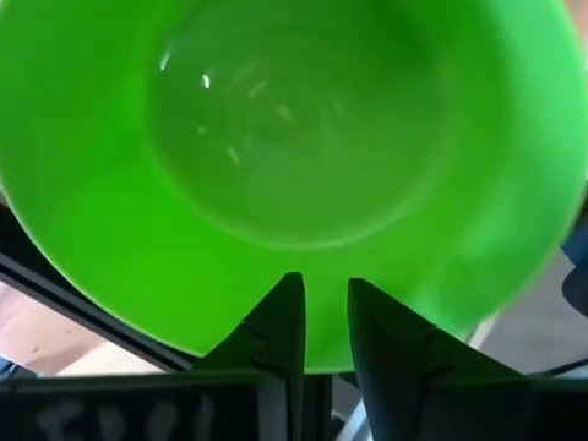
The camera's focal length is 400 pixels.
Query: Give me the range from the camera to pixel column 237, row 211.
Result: About 13.7 cm.
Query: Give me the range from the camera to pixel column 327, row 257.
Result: About 13.5 cm.
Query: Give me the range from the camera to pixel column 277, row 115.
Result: About 12.1 cm.
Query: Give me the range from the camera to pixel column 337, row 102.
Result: About 11.7 cm.
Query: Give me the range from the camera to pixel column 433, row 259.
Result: About 11.1 cm.
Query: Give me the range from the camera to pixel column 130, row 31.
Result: About 10.2 cm.
